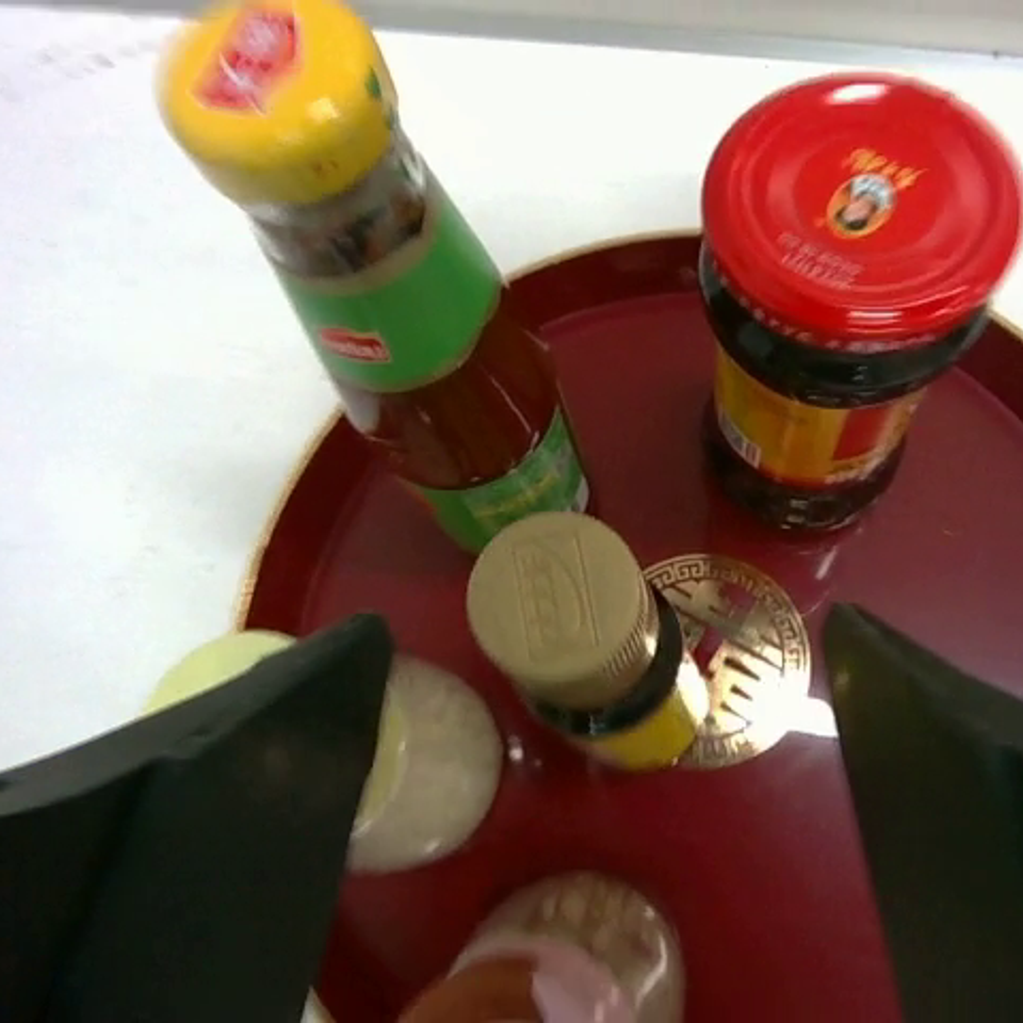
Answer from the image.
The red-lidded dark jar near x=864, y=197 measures 6.0 centimetres across.
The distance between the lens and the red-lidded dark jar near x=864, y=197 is 16.8 centimetres.
